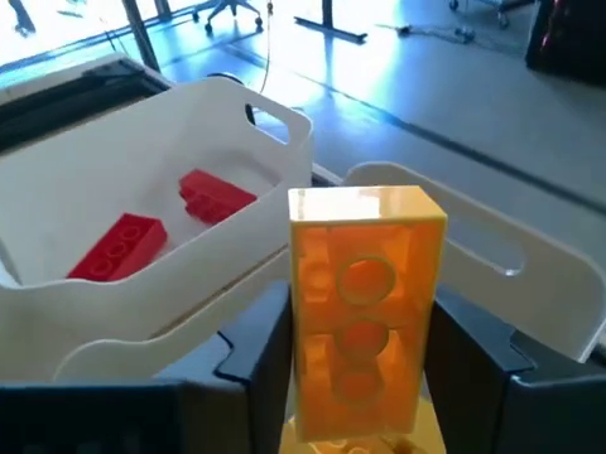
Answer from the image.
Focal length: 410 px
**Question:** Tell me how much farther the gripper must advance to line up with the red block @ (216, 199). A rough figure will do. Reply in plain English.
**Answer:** Moving straight along its axis, the tool tip reaches the level of the red block @ (216, 199) after 18 cm.

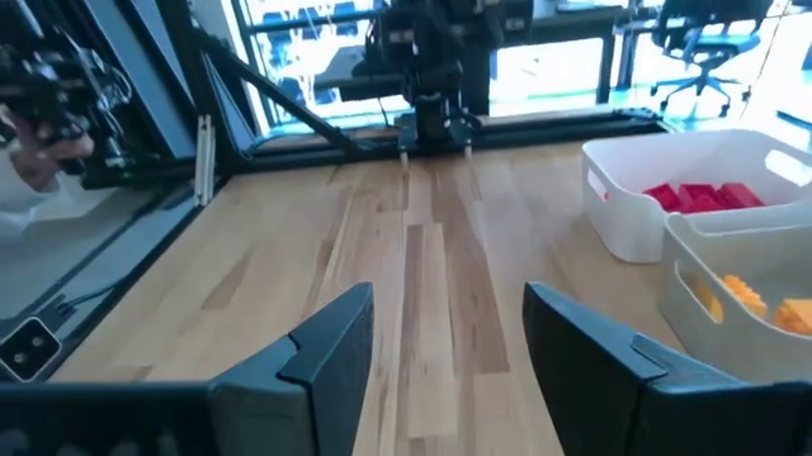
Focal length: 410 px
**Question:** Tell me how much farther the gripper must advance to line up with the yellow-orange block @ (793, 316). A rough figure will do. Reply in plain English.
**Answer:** Moving straight along its axis, the tool tip reaches the level of the yellow-orange block @ (793, 316) after 16 cm.

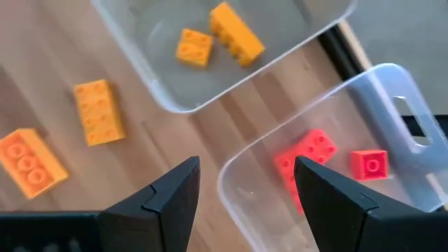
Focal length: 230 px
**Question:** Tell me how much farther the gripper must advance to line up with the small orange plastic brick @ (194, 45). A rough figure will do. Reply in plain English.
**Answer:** Moving straight along its axis, the tool tip reaches the level of the small orange plastic brick @ (194, 45) after 16 cm.

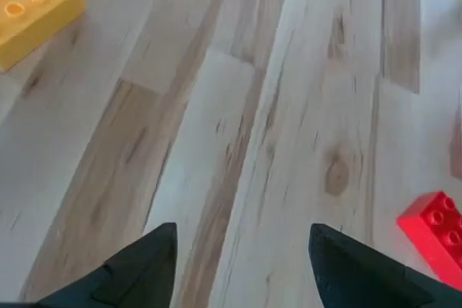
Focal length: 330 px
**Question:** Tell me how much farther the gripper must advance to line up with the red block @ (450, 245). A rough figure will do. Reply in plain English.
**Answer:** Moving straight along its axis, the tool tip reaches the level of the red block @ (450, 245) after 8 cm.

